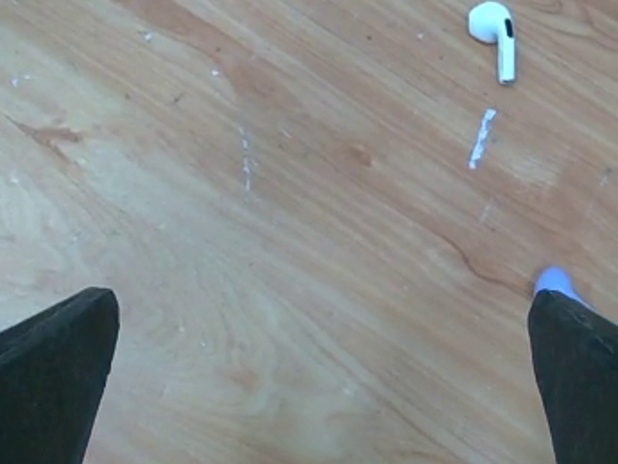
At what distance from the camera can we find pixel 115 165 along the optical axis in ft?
0.837

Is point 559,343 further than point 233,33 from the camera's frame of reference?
No

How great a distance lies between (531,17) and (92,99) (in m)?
0.175

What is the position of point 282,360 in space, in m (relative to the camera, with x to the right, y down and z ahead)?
(-0.009, 0.044, 0.241)

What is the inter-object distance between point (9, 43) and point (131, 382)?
5.28 inches

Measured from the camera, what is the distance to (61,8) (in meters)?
0.269

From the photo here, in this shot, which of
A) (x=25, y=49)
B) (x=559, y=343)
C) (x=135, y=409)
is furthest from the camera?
(x=25, y=49)

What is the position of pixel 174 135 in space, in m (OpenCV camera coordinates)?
(-0.049, -0.036, 0.259)

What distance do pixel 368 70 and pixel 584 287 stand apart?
0.379 feet

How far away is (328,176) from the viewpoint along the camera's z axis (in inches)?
10.13

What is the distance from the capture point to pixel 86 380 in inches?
5.42

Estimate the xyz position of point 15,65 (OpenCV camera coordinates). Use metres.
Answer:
(-0.109, -0.062, 0.263)

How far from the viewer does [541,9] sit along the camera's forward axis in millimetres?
277

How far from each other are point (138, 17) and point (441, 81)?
0.391 ft

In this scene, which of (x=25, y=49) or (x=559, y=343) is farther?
(x=25, y=49)

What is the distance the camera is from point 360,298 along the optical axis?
247 mm

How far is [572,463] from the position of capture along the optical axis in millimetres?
123

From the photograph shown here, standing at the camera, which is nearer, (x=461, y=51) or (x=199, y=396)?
(x=199, y=396)

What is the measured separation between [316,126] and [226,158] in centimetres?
3.5

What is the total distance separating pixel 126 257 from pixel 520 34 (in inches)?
6.89

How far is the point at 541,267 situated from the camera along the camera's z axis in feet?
0.827

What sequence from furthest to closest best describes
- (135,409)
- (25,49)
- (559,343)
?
(25,49) → (135,409) → (559,343)

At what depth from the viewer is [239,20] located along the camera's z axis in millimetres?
271
